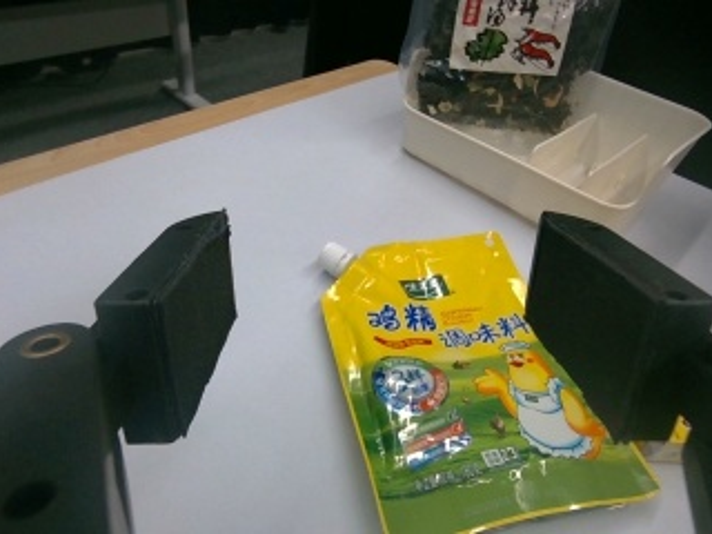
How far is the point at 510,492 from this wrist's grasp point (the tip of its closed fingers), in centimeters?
16.2

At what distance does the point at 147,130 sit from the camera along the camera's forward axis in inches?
18.91

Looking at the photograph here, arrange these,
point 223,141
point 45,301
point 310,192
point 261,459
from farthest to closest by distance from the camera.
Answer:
1. point 223,141
2. point 310,192
3. point 45,301
4. point 261,459

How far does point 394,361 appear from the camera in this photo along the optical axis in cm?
27.6

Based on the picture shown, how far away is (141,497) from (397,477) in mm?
119

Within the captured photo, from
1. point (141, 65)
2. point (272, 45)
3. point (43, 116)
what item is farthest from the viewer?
point (272, 45)

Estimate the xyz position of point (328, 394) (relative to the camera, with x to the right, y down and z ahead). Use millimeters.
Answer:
(-16, 72, 274)

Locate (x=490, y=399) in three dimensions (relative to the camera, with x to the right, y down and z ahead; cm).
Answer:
(7.2, 7.1, 26.0)

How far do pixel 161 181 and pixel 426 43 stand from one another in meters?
0.26

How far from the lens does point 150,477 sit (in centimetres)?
22.7

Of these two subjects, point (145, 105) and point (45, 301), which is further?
point (145, 105)

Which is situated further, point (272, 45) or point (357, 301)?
point (272, 45)

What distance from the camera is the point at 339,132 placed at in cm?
50.0

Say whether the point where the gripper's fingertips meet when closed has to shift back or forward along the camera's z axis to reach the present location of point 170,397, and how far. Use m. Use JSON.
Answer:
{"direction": "back", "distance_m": 0.035}

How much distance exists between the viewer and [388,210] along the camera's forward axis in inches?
16.18

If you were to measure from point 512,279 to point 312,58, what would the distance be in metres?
1.43

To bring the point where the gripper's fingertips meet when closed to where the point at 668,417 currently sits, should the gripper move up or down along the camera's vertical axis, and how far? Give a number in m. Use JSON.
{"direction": "down", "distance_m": 0.023}

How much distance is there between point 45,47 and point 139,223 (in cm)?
150.8

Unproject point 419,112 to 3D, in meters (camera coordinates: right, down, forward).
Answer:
(0.058, -0.141, 0.441)

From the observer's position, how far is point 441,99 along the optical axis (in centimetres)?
44.8

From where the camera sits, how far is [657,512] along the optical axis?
0.25 metres

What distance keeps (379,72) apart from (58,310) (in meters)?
0.52

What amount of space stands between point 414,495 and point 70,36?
1782 mm

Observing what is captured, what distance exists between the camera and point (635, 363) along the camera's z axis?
0.08 meters

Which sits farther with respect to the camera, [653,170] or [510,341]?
[653,170]

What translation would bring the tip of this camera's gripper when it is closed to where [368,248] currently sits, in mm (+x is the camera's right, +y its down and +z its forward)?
(0, -16, 244)

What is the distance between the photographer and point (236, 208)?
15.27 inches
